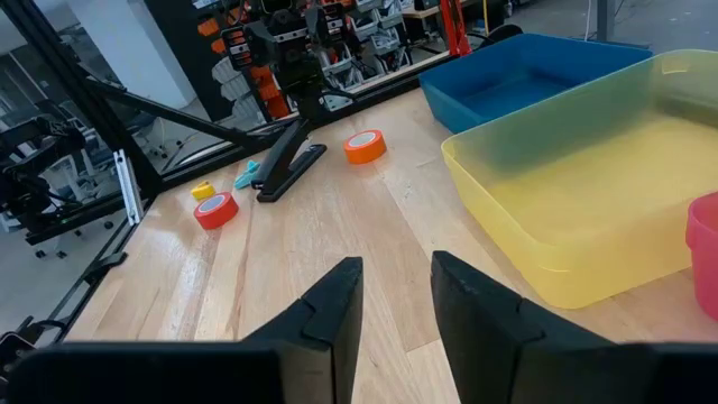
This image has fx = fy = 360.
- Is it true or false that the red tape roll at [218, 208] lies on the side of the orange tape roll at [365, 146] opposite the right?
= true
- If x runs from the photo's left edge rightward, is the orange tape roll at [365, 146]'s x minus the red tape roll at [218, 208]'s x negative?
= no
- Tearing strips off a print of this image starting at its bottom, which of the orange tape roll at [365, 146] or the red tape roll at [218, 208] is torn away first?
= the red tape roll
